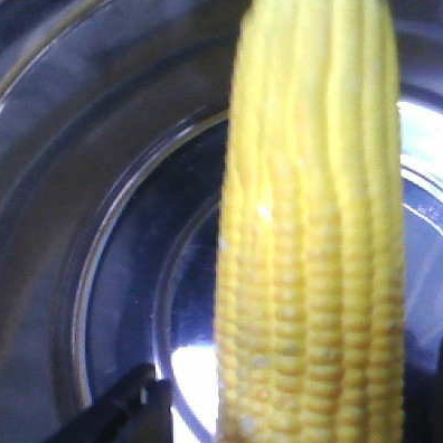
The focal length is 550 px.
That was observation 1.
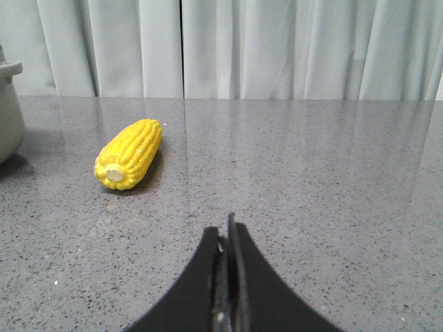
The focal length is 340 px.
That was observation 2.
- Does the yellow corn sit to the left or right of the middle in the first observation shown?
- Right.
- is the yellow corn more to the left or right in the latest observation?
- Left.
